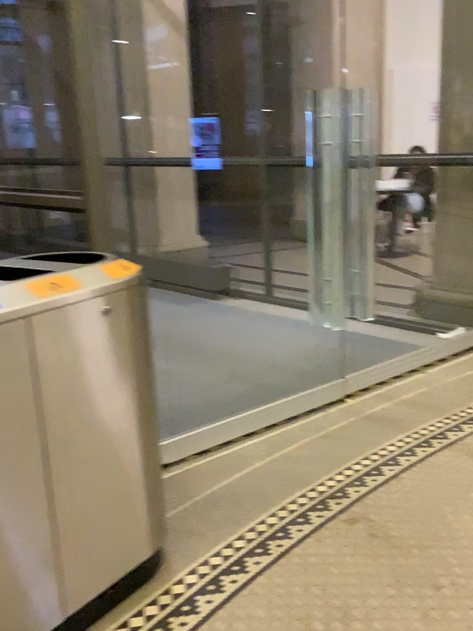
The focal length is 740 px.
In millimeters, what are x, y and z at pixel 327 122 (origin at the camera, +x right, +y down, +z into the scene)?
(449, -953, 3710)

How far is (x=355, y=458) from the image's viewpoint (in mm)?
3123

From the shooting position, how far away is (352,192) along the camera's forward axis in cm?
378

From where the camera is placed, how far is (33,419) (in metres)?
1.88

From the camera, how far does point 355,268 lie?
12.8 feet

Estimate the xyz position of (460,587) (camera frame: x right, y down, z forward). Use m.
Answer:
(0.67, 0.82, 2.20)

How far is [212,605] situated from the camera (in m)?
2.17

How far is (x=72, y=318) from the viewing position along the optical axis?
1964 mm

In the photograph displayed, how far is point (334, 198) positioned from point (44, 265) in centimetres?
201

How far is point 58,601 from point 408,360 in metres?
2.79

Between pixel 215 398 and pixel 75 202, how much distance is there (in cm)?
153

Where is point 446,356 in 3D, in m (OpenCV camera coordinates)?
(1.24, 0.24, 4.39)

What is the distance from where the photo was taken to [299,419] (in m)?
3.57

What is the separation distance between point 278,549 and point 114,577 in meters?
0.57

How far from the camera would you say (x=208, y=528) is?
103 inches

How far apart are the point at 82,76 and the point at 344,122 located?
1.54 metres

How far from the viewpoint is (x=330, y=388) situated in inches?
151
